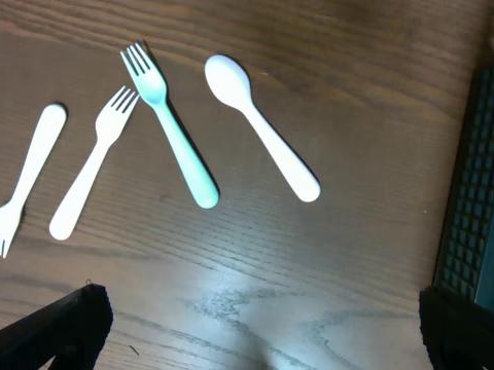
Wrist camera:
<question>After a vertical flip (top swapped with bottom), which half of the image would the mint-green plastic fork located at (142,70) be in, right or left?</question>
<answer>left</answer>
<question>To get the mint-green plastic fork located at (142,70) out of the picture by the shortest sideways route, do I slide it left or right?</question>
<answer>left</answer>
